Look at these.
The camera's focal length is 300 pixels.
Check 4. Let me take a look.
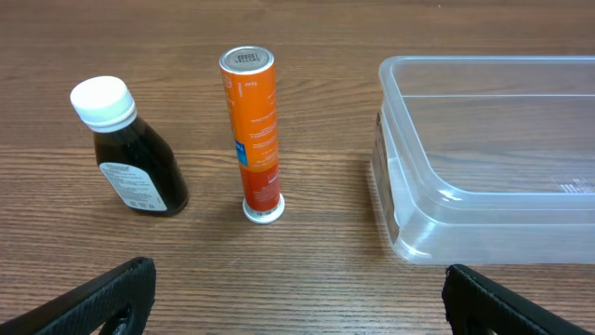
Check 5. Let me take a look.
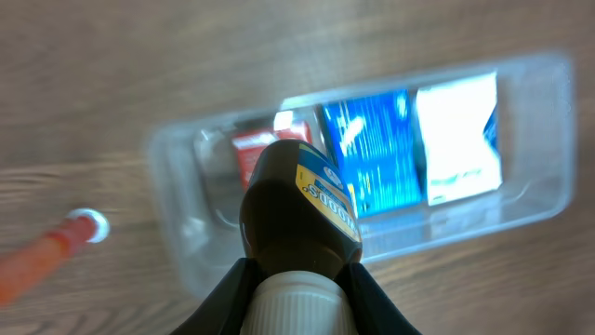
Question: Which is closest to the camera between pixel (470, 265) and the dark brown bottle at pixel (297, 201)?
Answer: The dark brown bottle at pixel (297, 201)

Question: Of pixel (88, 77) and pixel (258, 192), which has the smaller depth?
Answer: Pixel (258, 192)

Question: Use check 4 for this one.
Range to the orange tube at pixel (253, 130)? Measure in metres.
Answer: 0.170 m

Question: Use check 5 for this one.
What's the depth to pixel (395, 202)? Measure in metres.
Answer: 0.299 m

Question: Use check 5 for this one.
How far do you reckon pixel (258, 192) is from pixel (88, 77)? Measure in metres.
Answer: 0.269 m

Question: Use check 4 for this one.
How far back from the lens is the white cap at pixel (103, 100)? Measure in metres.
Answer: 0.167 m

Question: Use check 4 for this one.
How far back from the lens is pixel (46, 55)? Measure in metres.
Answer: 0.404 m

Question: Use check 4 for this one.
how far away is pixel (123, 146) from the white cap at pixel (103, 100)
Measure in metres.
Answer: 0.032 m

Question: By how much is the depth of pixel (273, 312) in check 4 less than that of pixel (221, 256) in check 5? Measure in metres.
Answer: 0.124 m

